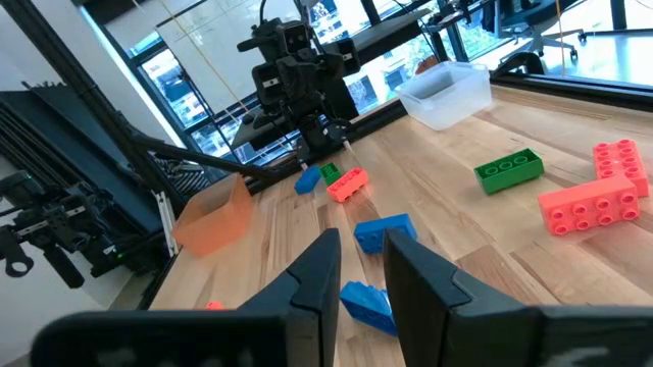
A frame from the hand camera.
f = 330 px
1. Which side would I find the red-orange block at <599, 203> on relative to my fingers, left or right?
right
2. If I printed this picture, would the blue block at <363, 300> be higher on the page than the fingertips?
no
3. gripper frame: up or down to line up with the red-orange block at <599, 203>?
down
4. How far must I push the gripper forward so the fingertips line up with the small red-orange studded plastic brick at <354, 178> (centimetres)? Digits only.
40.4
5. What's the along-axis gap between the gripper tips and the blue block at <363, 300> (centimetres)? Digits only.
13.8
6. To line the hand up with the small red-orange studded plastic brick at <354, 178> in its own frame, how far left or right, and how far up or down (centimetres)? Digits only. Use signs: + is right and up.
2.3, -12.3
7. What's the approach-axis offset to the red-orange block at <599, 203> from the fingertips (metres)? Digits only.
0.144
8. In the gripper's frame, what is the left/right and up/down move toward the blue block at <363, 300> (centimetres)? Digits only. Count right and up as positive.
1.6, -14.0
